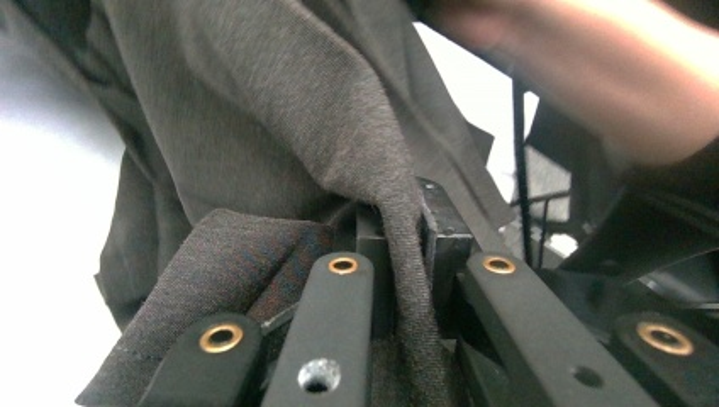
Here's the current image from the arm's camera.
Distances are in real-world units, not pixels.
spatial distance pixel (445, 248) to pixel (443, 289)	10 mm
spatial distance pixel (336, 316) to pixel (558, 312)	38 mm
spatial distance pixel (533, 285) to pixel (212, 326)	59 mm
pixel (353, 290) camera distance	67 mm
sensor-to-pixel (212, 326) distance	61 mm
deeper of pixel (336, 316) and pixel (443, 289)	Pixel (443, 289)
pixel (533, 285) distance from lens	70 mm
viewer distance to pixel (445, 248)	82 mm
